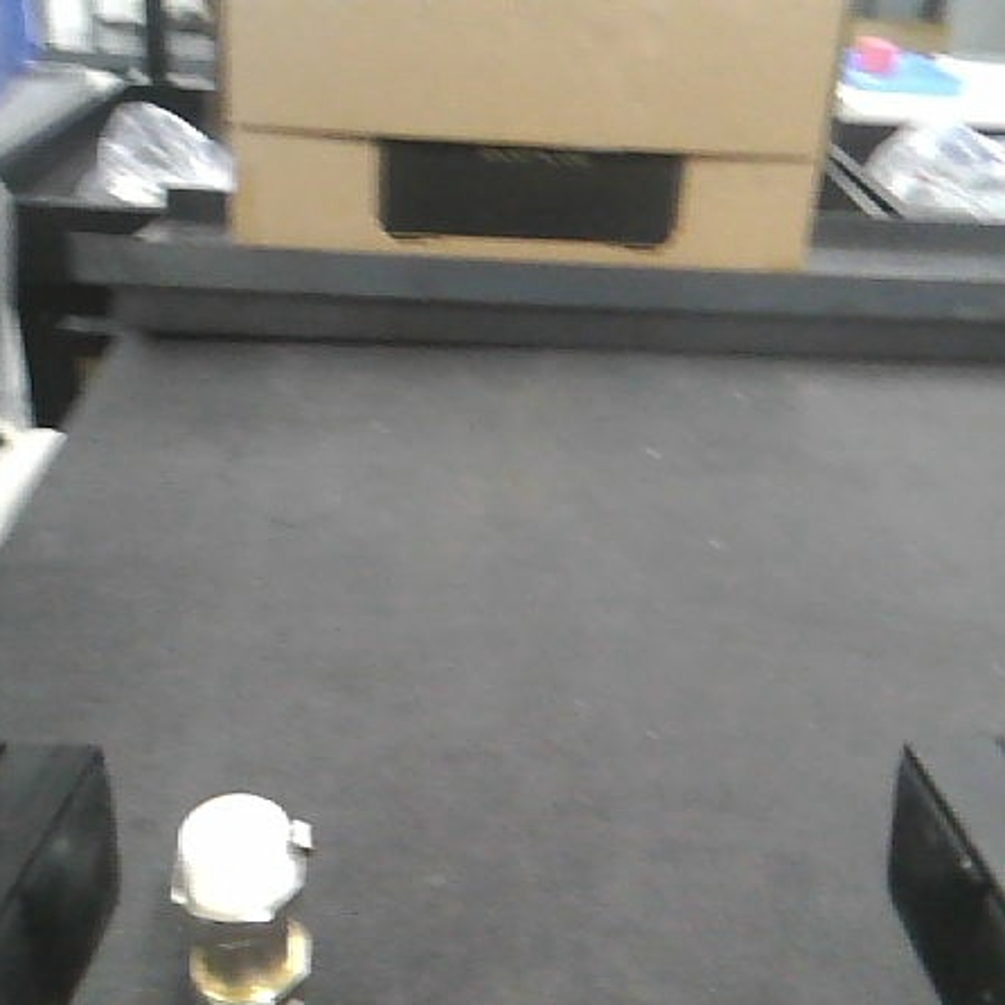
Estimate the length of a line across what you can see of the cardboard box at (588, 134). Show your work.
Physical span ≈ 46.3 cm
Opposite edges: (230, 134), (828, 134)
Span in the image = 828 - 230 = 598 px
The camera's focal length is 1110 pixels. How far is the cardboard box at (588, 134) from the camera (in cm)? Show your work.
Depth = focal length * physical span / span in the image = 1110 * 46.3 / 598 = 85.9 cm
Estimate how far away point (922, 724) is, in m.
0.57
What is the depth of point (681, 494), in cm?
74.6
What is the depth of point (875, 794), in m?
0.53
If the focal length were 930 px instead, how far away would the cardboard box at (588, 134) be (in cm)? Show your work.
Depth = focal length * physical span / span in the image = 930 * 46.3 / 598 = 72.0 cm
